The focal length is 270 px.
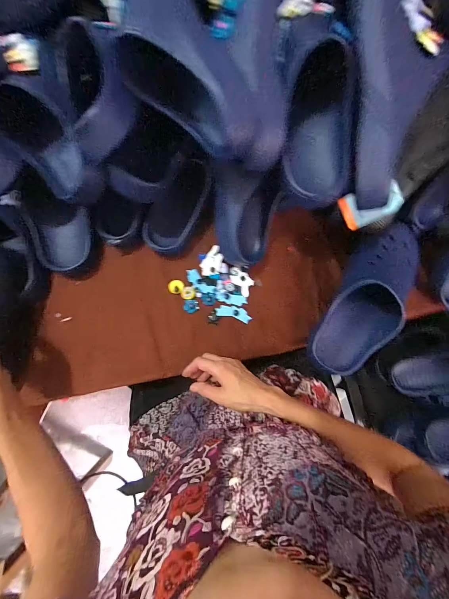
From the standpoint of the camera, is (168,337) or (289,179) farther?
(168,337)

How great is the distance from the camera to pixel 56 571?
324 mm

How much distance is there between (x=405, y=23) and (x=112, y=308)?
1.779ft

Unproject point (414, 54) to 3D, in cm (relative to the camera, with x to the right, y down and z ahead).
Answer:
(20.6, -26.5, 29.6)

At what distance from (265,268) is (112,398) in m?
0.92

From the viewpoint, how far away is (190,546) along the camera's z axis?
0.692ft

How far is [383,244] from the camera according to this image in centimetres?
47.7

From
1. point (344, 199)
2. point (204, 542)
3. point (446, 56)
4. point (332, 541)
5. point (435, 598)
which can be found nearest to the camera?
point (435, 598)

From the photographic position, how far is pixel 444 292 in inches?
20.02

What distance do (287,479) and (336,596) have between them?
0.282 feet

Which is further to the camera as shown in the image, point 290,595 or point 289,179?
point 289,179

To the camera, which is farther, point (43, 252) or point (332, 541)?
point (43, 252)

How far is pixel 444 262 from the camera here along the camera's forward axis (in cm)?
50.1

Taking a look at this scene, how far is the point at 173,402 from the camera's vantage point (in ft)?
1.85

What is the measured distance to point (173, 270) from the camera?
1.681ft

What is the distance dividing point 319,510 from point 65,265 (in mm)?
474

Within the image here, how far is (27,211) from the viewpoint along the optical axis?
460 millimetres

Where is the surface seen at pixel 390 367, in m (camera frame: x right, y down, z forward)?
(0.397, 0.162, 0.655)

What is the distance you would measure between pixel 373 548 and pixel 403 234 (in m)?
0.46

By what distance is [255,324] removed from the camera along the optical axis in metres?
0.50

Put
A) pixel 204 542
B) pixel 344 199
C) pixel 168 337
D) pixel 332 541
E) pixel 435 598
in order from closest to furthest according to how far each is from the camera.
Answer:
1. pixel 435 598
2. pixel 332 541
3. pixel 204 542
4. pixel 344 199
5. pixel 168 337

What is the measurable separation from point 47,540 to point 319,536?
1.095 ft

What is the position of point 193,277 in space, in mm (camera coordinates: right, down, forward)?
(-57, -41, 502)
